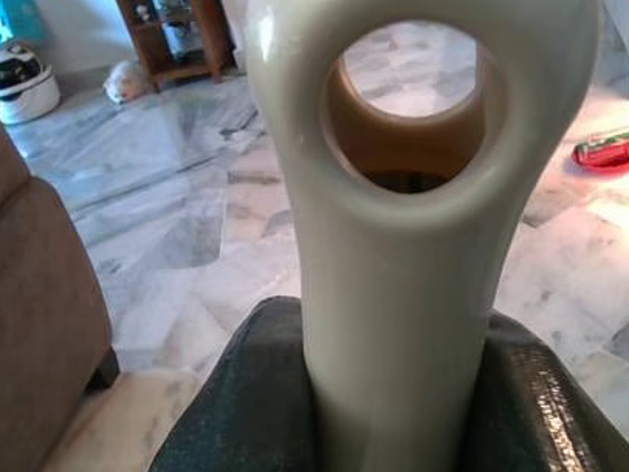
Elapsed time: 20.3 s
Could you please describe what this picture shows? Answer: A smooth, pale handle-like object with a round hole near its top stands close to the camera between dark gripper fingers, with a marble-patterned floor, brown furniture and a few other items behind it.
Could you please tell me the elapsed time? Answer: The elapsed time is 20.3 s.
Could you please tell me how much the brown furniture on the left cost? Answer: I can't tell from the photo.
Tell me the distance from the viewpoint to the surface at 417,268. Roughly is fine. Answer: Approximately 0.06 m
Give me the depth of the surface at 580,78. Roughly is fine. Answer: Approximately 0.07 m
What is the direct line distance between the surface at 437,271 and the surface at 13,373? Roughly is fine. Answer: Approximately 1.06 m
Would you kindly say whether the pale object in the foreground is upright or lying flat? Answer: It appears upright in the view.
